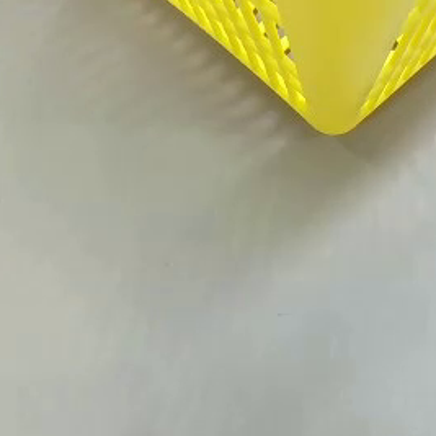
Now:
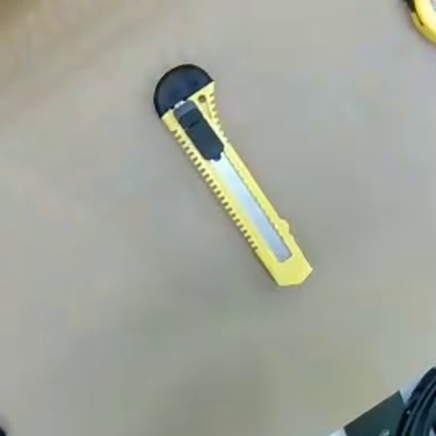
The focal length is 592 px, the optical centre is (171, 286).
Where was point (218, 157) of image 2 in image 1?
out of view
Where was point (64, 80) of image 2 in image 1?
out of view
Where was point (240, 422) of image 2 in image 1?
out of view
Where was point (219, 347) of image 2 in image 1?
out of view
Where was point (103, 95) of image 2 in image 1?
out of view
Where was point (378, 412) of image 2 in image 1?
out of view
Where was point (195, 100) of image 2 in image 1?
out of view
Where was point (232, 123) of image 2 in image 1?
out of view
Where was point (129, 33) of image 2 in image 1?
out of view
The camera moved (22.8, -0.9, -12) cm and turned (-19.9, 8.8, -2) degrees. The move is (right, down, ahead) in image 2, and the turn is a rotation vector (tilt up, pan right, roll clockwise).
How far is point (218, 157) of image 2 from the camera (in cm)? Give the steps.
In image 1: out of view, so can't triangulate
Depth by eye ≈ 33.2 cm
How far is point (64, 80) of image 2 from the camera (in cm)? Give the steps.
In image 1: out of view, so can't triangulate
Depth by eye ≈ 33.7 cm
